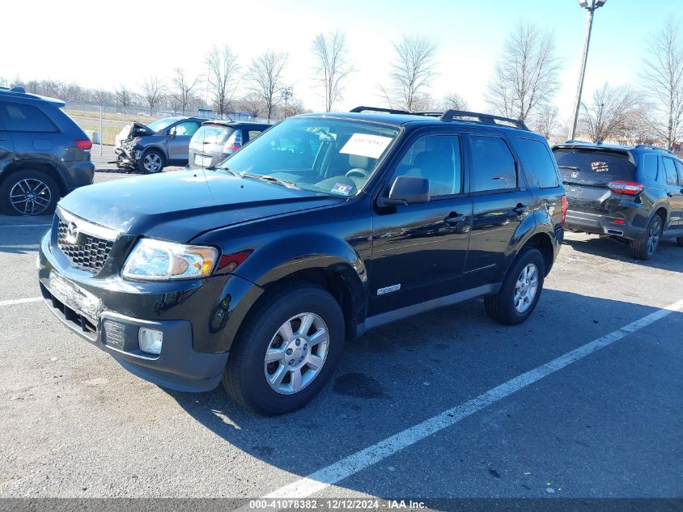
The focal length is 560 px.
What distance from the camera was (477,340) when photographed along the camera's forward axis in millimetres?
5148

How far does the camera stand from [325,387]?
393cm

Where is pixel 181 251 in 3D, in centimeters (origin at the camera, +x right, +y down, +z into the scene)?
(-84, -2, 294)

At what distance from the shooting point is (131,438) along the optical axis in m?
3.11

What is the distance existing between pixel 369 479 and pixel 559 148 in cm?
842

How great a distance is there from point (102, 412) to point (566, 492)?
8.72 feet

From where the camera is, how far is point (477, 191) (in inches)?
188

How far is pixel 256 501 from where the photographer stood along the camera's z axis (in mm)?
2707

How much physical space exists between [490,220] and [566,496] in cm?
249

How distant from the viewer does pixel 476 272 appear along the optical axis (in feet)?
16.2

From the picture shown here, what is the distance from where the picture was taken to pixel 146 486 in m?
2.73

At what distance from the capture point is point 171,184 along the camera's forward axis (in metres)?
3.88

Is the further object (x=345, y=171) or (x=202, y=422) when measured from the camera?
(x=345, y=171)

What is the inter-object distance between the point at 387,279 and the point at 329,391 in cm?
88

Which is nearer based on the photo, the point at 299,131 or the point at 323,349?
the point at 323,349

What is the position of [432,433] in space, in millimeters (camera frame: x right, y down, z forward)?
(559, 1089, 3459)

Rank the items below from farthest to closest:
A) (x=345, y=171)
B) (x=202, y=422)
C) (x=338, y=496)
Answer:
(x=345, y=171), (x=202, y=422), (x=338, y=496)

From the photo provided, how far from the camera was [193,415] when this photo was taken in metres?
3.40

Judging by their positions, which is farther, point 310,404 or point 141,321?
point 310,404

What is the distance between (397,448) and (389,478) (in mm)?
296

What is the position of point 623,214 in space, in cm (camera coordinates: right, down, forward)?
(463, -68, 924)

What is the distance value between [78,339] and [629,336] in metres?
5.13

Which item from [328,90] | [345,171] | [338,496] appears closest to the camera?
[338,496]
